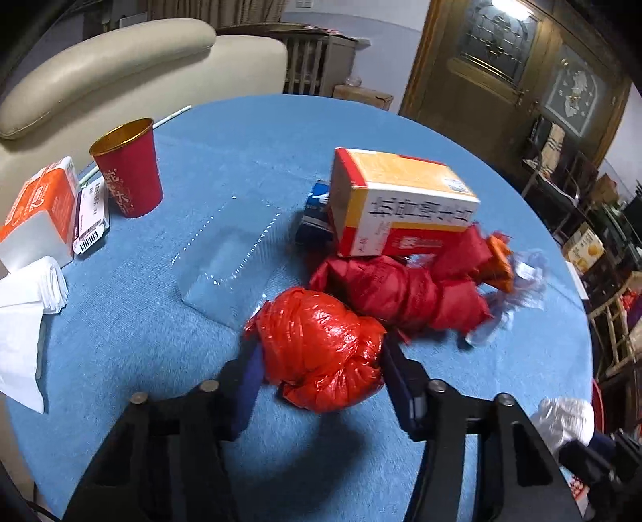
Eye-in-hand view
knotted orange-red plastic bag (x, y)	column 321, row 345
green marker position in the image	Not in this picture
